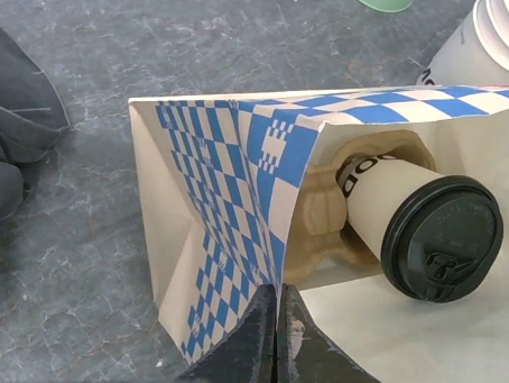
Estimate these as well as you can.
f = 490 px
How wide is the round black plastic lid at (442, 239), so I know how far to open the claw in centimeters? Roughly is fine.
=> 7
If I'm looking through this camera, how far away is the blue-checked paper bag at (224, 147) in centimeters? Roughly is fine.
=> 16
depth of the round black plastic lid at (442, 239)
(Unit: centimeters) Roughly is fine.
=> 30
